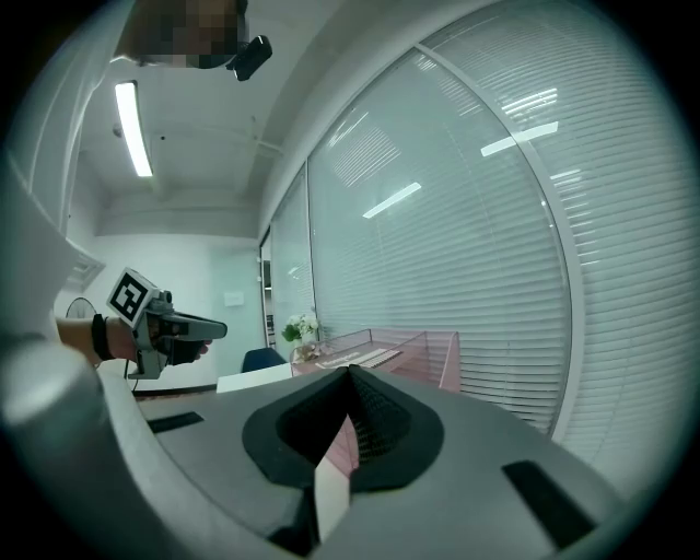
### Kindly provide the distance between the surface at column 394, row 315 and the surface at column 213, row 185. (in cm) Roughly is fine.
About 389 cm apart.

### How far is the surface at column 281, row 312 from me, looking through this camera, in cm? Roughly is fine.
164 cm, roughly.

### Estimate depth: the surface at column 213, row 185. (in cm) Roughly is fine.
Depth: 240 cm.

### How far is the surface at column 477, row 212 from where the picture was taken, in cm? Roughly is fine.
The depth is 37 cm.

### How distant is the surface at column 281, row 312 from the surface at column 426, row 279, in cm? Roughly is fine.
That's roughly 153 cm.

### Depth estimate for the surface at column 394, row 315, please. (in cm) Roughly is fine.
Somewhere near 58 cm.

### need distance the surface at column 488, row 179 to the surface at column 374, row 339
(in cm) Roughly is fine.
About 63 cm apart.

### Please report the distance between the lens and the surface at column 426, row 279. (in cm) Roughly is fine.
The depth is 49 cm.

